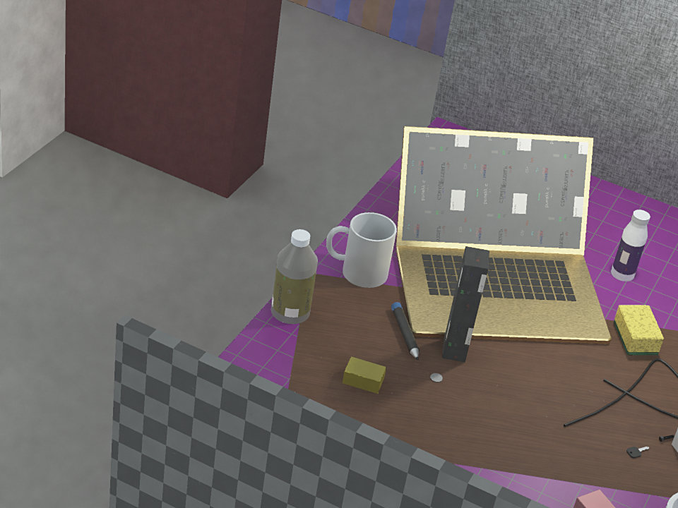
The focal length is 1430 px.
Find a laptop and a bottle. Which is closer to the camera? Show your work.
Laptop: pixel (506, 217), depth ≈ 258.9 cm
Bottle: pixel (294, 280), depth ≈ 232.5 cm
Depths: 232.5 < 258.9
Answer: bottle
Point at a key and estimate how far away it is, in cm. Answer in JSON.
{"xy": [635, 451], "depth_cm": 224.6}
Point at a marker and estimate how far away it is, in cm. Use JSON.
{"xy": [405, 329], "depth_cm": 238.4}
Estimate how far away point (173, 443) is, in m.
1.999
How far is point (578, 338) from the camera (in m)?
2.431
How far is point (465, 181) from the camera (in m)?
2.572
